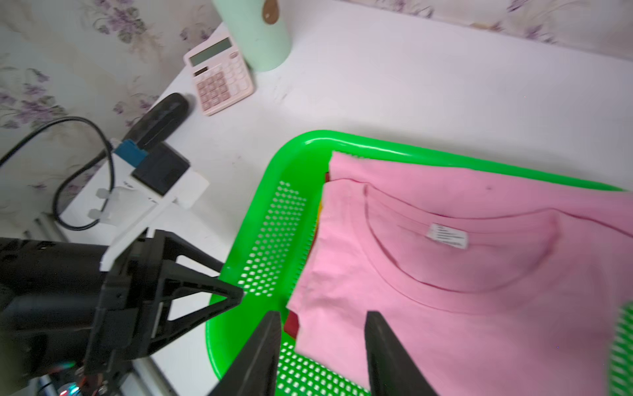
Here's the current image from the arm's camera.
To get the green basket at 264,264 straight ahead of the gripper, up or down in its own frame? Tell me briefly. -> Shift down.
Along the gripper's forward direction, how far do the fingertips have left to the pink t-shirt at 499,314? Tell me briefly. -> 7.0 cm in the pointing direction.
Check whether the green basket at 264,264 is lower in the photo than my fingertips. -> No.
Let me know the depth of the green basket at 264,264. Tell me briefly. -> Close to 26.9 cm.
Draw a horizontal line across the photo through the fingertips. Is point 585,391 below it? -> Yes.
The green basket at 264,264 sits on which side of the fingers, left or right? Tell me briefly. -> The green basket at 264,264? left.
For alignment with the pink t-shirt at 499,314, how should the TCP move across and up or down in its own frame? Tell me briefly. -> Move 15.9 cm to the right and 8.5 cm down.
